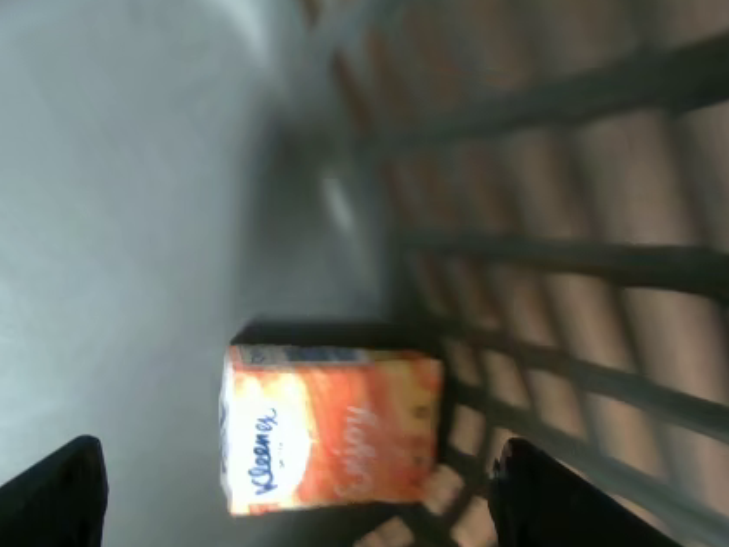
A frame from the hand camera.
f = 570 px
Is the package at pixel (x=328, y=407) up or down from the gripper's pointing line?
down
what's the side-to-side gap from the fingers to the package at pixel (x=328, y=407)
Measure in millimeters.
right by 12mm
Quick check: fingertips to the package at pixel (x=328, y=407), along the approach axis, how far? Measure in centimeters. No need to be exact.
8cm
